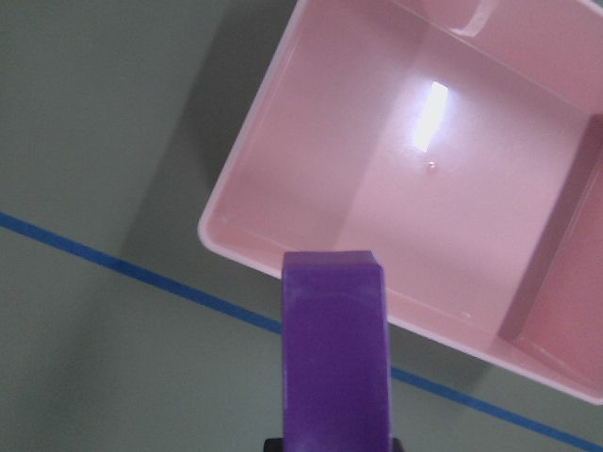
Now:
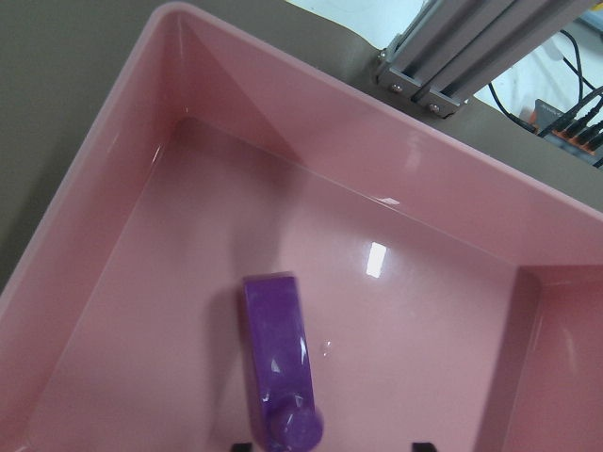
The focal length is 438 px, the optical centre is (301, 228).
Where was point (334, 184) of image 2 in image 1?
[449, 36]
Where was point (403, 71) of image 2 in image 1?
out of view
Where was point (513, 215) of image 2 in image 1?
[599, 65]
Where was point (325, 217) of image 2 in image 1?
[439, 64]
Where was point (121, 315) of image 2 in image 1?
[285, 130]
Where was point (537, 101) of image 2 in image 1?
out of view
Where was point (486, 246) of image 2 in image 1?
[567, 97]
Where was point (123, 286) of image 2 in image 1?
[287, 109]
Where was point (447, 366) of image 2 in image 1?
[519, 191]
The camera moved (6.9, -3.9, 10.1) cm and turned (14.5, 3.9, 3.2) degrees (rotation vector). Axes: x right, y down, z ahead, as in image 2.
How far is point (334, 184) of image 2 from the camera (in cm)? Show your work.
In image 1: (449, 36)
Lens distortion: small
Without the rotation = (449, 36) rotated by (-14.5, -3.9, -3.2) degrees = (400, 153)
Parallax in x = 400 - 334 = 66 px
Pixels from centre = 400 - 301 = 99 px
Depth = (focal length * move right - pixels from centre * move ahead) / parallax = (438 * 6.9 - 99 * 10.1) / 66 = (3022.2 - 999.9) / 66 = 2022.3 / 66 = 30.6 cm
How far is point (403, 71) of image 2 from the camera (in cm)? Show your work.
In image 1: out of view, so can't triangulate
Estimated depth: about 31.3 cm
